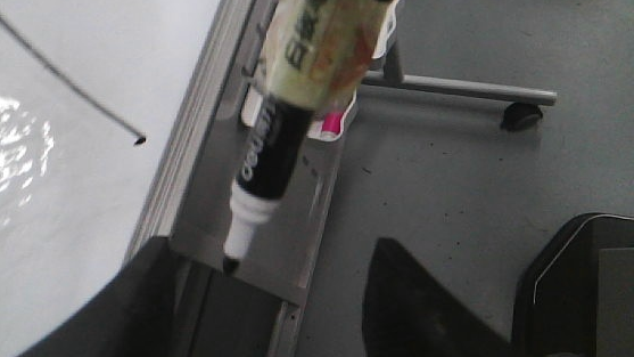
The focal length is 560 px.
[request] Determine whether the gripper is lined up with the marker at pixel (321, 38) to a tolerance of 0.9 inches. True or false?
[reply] false
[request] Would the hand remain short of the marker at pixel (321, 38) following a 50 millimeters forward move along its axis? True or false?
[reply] false
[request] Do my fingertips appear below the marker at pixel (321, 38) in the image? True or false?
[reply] true
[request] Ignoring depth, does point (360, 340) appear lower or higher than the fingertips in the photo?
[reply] lower
